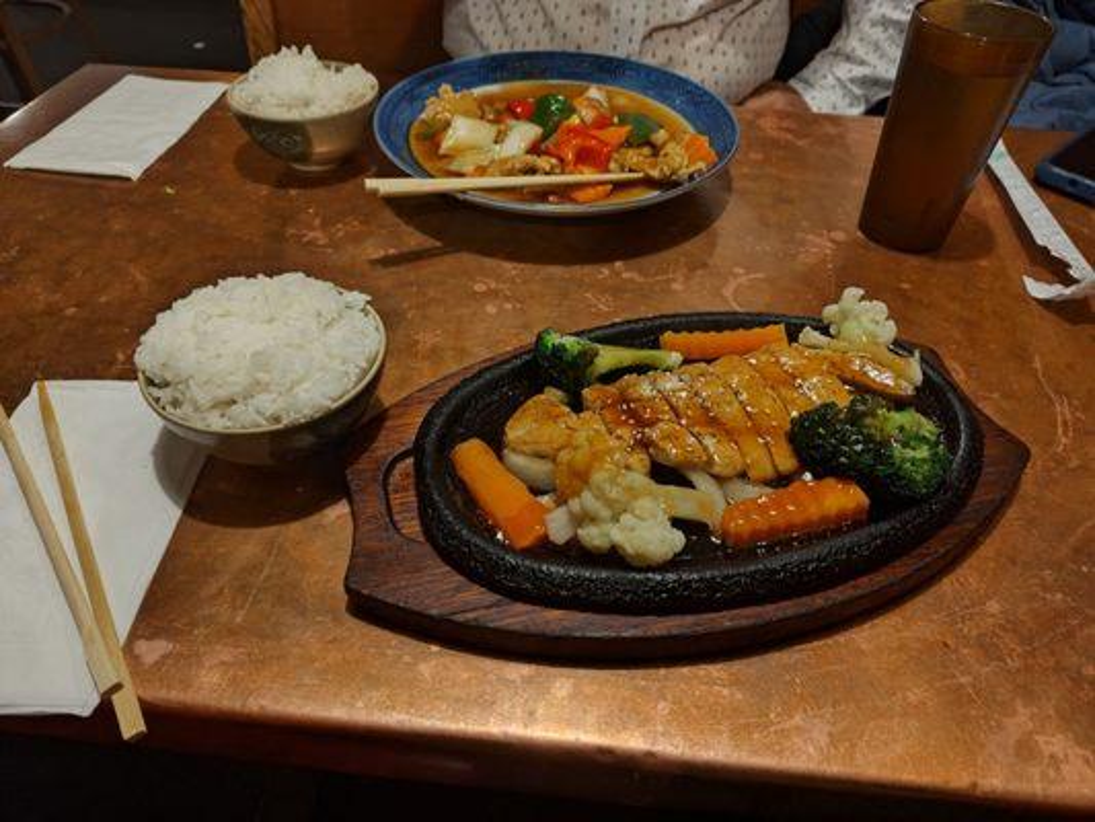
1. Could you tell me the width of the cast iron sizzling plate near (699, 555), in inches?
Approx. 5.1 in.
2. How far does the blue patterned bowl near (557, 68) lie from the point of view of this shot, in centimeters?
Approx. 82.9 cm.
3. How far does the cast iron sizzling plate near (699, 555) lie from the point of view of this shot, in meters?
Approx. 0.465 m.
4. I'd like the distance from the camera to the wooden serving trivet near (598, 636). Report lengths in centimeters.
Approx. 43.4 cm.
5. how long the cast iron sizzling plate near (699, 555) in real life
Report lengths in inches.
Approx. 9.2 in.
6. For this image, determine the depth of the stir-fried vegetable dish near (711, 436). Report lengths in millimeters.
Approx. 489 mm.
